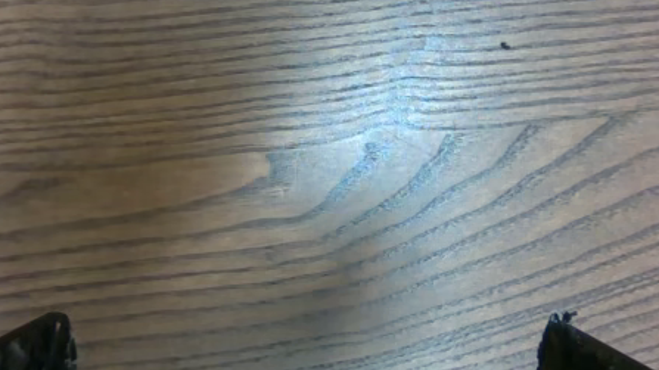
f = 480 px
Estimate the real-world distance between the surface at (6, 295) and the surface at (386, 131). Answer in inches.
That's roughly 6 inches.
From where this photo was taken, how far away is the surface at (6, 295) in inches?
That's 7 inches.
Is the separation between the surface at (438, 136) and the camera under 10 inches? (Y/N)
Y
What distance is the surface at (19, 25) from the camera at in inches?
That's 6 inches.
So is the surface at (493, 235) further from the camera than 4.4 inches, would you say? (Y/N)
Y
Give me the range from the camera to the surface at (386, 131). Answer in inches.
7 inches, roughly.
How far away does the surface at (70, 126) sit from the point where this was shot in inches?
Estimated at 7 inches.
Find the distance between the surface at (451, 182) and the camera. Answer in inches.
Roughly 7 inches from the viewpoint.
